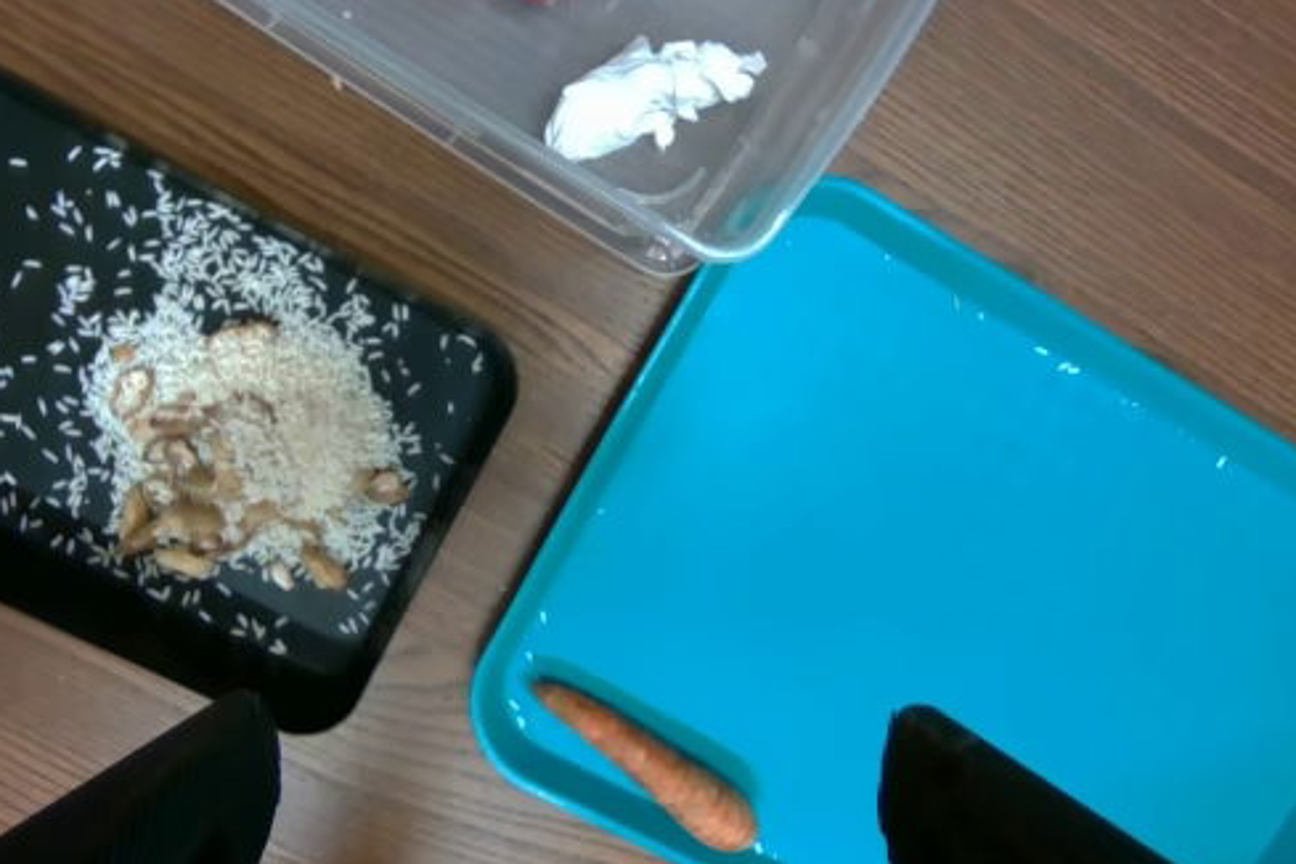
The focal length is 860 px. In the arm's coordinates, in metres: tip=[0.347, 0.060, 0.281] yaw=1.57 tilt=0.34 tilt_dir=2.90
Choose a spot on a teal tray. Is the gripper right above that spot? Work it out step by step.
Teal tray: at (918, 507)
Spot straight below the gripper: (527, 429)
Offset right in the picture ≈ 0.178 m
Offset up in the picture ≈ -0.036 m
Picture right, in the arm's axes = (cos(yaw), sin(yaw)) = (cos(1.57), sin(1.57)) = (0.001, 1.000)
Picture up, in the arm's axes = (-sin(yaw), cos(yaw)) = (-1.000, 0.001)
Move = offset right × picture right + offset up × picture up = 0.178 × (0.001, 1.000) + (-0.036) × (-1.000, 0.001) = (0.036, 0.178) m
Target = tip + move = (0.347, 0.060) + (0.036, 0.178) = (0.383, 0.238) m
Distance to move = √(0.036² + 0.178²) = 0.182 m
Lined up (within 0.02 m)? 0.182 ≥ 0.02, so no
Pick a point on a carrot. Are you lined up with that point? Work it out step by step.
Carrot: at (690, 791)
Spot straight below the gripper: (527, 429)
Offset right in the picture ≈ 0.071 m
Offset up in the picture ≈ -0.160 m
Picture right, in the arm's axes = (cos(yaw), sin(yaw)) = (cos(1.57), sin(1.57)) = (0.001, 1.000)
Picture up, in the arm's axes = (-sin(yaw), cos(yaw)) = (-1.000, 0.001)
Move = offset right × picture right + offset up × picture up = 0.071 × (0.001, 1.000) + (-0.160) × (-1.000, 0.001) = (0.160, 0.071) m
Target = tip + move = (0.347, 0.060) + (0.160, 0.071) = (0.507, 0.131) m
Distance to move = √(0.160² + 0.071²) = 0.175 m
Lined up (within 0.02 m)? 0.175 ≥ 0.02, so no
